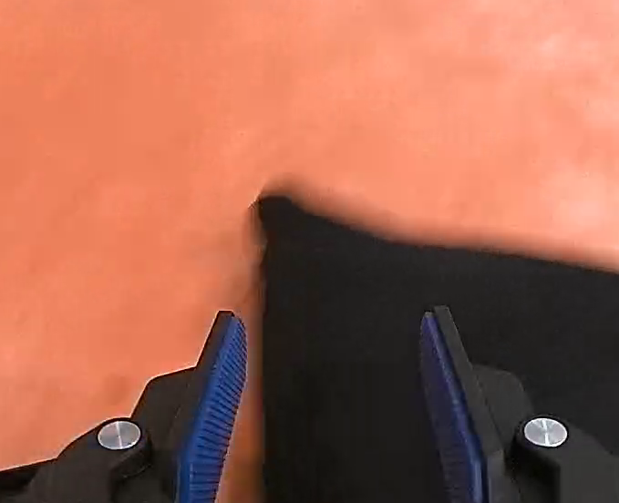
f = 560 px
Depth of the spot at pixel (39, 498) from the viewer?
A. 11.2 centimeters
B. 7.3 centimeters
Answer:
B. 7.3 centimeters
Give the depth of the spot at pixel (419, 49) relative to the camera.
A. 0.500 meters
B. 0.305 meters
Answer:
A. 0.500 meters
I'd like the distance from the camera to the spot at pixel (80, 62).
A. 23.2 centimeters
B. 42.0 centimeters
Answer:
B. 42.0 centimeters
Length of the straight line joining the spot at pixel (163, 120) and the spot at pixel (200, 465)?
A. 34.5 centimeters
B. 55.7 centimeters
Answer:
A. 34.5 centimeters
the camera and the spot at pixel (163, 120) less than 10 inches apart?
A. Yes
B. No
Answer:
B. No
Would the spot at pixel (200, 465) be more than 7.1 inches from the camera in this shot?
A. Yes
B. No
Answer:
B. No
